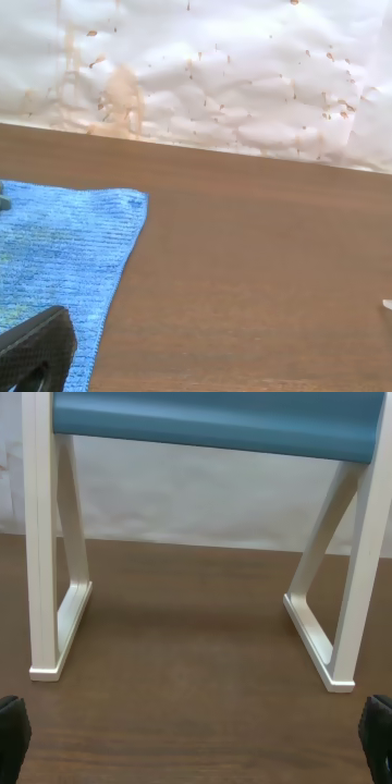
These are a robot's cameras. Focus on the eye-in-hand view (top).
To grasp the cloth located at 47,261, the jaws have to slide left.
The approach depth from the fingertips to the cloth located at 47,261 is about 19 cm.
